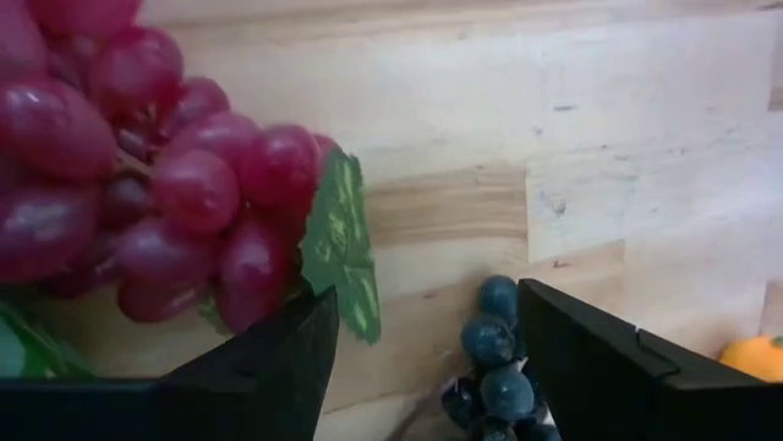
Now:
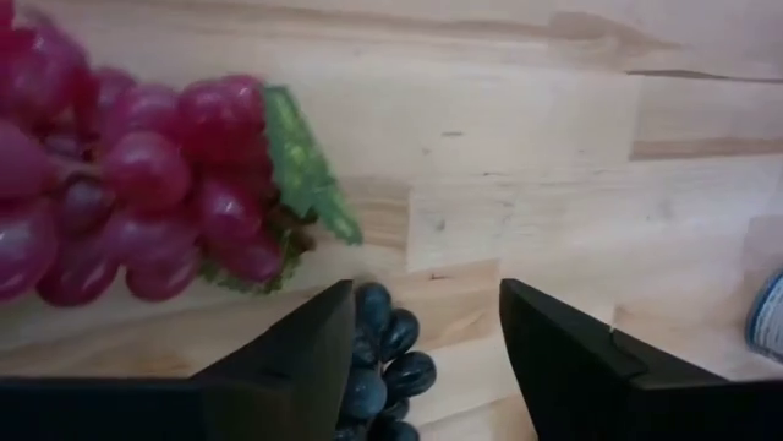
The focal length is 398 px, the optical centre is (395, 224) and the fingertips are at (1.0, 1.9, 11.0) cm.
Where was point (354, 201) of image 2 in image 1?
[468, 192]
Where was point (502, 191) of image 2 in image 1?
[622, 165]
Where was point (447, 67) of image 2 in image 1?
[552, 37]
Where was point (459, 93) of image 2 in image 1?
[568, 63]
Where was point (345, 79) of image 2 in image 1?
[448, 64]
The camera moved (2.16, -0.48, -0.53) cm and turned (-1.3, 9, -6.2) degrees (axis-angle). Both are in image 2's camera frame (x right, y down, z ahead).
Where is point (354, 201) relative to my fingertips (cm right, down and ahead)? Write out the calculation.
Match in image 1: (468, 192)
Lens distortion: small
With the camera's turn undone = (468, 192) rotated by (1.3, -9, 6.2) degrees = (408, 188)
Parallax in x = 408 − 354 = 54 px
Pixels from centre = 408 − 395 = 13 px
Depth = (focal length × move right − pixels from centre × move ahead) / parallax = (398 × 2.16 − 13 × (-0.53)) / 54 = (859.68 − (-6.89)) / 54 = 866.57 / 54 = 16.0 cm
Right of the camera = (x − centre x) × depth / focal length = (354 − 395) × 16.0 / 398 = -1.6 cm
Down from the camera = (y − centre y) × depth / focal length = (201 − 224) × 16.0 / 398 = -0.9 cm
From the fingertips = (right, down, depth) − fingertips = (-1.6, -0.9, 16.0) − (1.0, 1.9, 11.0) = (-2.6, -2.8, 5.0) cm
Would closing now pinch that exact spot? no
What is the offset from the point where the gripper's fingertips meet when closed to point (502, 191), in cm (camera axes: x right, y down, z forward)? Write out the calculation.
Match in image 1: (622, 165)
Lens distortion: small
With the camera's turn undone = (622, 165) rotated by (1.3, -9, 6.2) degrees = (551, 180)
Parallax in x = 551 − 502 = 49 px
Pixels from centre = 551 − 395 = 156 px
Depth = (focal length × move right − pixels from centre × move ahead) / parallax = (398 × 2.16 − 156 × (-0.53)) / 49 = (859.68 − (-82.68)) / 49 = 942.36 / 49 = 19.2 cm
Right of the camera = (x − centre x) × depth / focal length = (502 − 395) × 19.2 / 398 = 5.2 cm
Down from the camera = (y − centre y) × depth / focal length = (191 − 224) × 19.2 / 398 = -1.6 cm
From the fingertips = (right, down, depth) − fingertips = (5.2, -1.6, 19.2) − (1.0, 1.9, 11.0) = (4.2, -3.5, 8.2) cm
Would closing now pinch that exact spot? no
